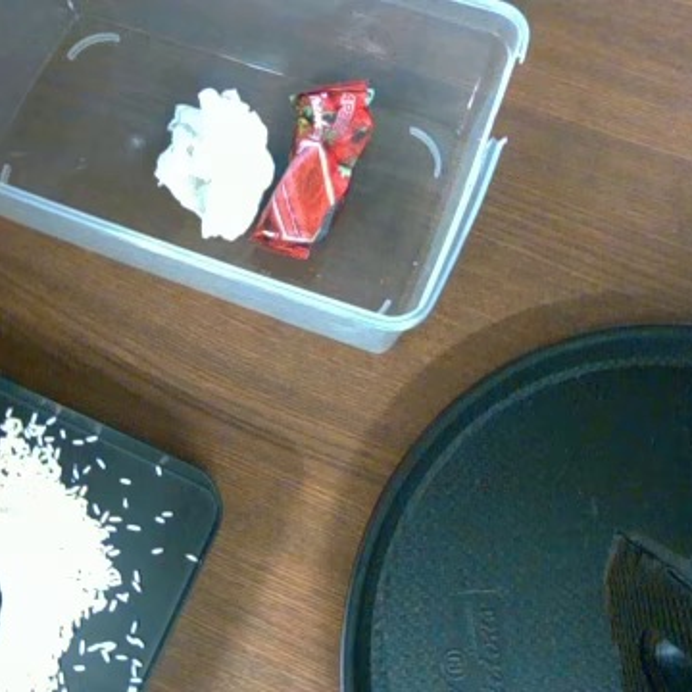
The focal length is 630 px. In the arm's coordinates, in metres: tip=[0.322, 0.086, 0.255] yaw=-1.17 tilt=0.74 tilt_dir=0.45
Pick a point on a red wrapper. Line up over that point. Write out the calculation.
Red wrapper: at (331, 106)
Spot straight below the gripper: (323, 540)
Offset right in the image ~ 0.007 m
Offset up in the image ~ 0.259 m
Image right, in the arm's axes = (cos(yaw), sin(yaw)) = (cos(-1.17), sin(-1.17)) = (0.390, -0.921)
Image up, in the arm's axes = (-sin(yaw), cos(yaw)) = (0.921, 0.390)
Move = offset right * image right + offset up * image up = 0.007 * (0.390, -0.921) + 0.259 * (0.921, 0.390) = (0.241, 0.095) m
New position = tip + move = (0.322, 0.086) + (0.241, 0.095) = (0.563, 0.181) m
Length of the move = sqrt(0.241**2 + 0.095**2) = 0.259 m
Lined up already (within 0.02 m)? 0.259 >= 0.02, so no
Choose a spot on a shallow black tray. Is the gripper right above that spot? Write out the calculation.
Shallow black tray: at (691, 435)
Spot straight below the gripper: (323, 540)
Offset right in the image ~ 0.209 m
Offset up in the image ~ 0.057 m
Image right, in the arm's axes = (cos(yaw), sin(yaw)) = (cos(-1.17), sin(-1.17)) = (0.390, -0.921)
Image up, in the arm's axes = (-sin(yaw), cos(yaw)) = (0.921, 0.390)
Move = offset right * image right + offset up * image up = 0.209 * (0.390, -0.921) + 0.057 * (0.921, 0.390) = (0.134, -0.170) m
New position = tip + move = (0.322, 0.086) + (0.134, -0.170) = (0.456, -0.084) m
Length of the move = sqrt(0.134**2 + (-0.170)**2) = 0.216 m
Lined up (within 0.02 m)? 0.216 >= 0.02, so no
